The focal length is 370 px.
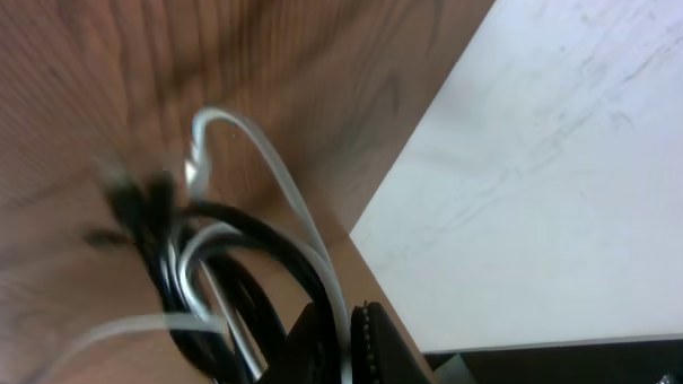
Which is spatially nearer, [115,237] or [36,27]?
[36,27]

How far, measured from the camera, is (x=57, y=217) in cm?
29.8

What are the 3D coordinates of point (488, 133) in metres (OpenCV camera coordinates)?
(0.178, -0.071, 0.443)

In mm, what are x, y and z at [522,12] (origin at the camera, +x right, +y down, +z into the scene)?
(171, -170, 344)

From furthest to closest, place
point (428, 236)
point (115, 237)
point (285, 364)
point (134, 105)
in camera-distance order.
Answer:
1. point (428, 236)
2. point (115, 237)
3. point (134, 105)
4. point (285, 364)

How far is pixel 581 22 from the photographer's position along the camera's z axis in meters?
0.301

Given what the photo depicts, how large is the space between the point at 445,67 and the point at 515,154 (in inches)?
5.12

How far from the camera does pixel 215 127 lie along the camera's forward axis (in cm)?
30.4

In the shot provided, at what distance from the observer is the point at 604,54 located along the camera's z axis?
0.296 meters

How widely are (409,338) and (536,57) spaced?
777 millimetres

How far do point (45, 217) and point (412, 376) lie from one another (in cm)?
33.7

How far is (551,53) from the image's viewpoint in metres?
0.334

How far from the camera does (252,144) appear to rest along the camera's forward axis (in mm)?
356

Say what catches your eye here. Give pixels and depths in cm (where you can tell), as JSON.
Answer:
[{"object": "pale board", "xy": [546, 159], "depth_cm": 38.5}, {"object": "thin black cord", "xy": [254, 234]}, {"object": "thin white cord", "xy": [278, 175]}]

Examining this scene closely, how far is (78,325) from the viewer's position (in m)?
0.540

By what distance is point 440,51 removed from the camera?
390mm

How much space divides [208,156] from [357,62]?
158 millimetres

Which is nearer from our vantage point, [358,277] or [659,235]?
[659,235]
